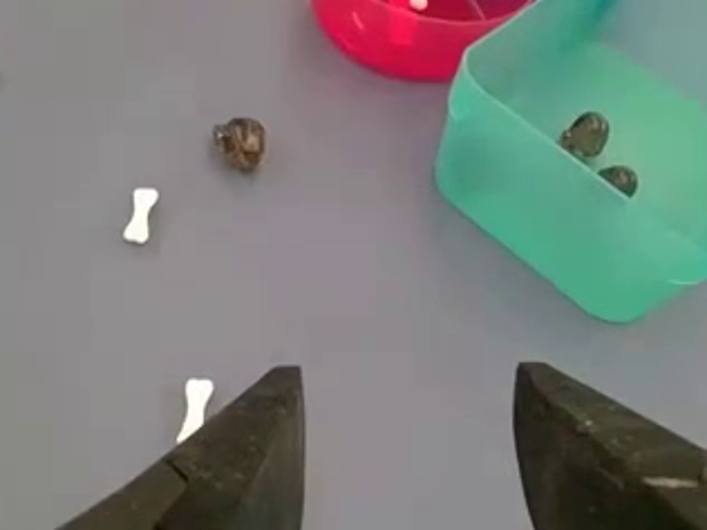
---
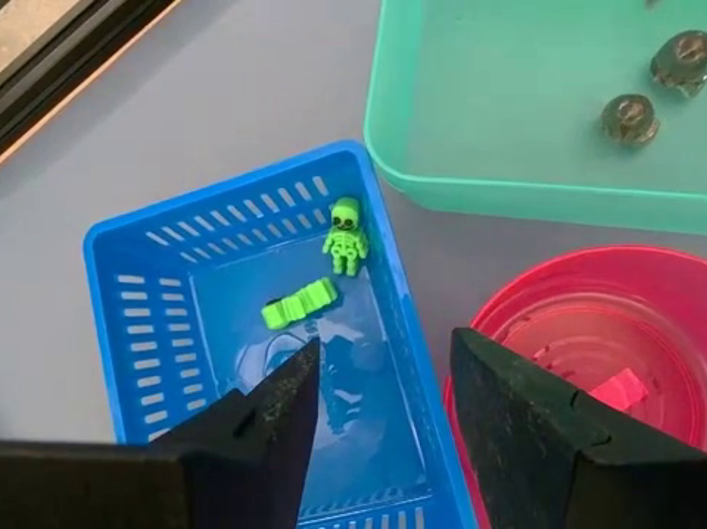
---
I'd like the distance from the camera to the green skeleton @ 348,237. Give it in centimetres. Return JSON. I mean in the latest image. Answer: {"result_cm": 19.8}
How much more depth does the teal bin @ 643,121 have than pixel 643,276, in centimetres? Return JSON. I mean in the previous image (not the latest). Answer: {"result_cm": 11.4}
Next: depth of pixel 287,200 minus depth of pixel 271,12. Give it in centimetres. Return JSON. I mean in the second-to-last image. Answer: {"result_cm": -6.6}
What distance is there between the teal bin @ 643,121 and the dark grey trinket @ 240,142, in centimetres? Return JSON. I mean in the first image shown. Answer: {"result_cm": 22.0}
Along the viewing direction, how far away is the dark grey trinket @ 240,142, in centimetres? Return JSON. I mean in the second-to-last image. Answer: {"result_cm": 30.6}
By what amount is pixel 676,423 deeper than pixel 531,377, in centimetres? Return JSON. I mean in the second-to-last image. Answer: {"result_cm": 18.9}
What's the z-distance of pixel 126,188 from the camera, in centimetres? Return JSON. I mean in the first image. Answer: {"result_cm": 29.4}
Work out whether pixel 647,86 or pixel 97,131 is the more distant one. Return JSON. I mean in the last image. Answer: {"result": "pixel 97,131"}
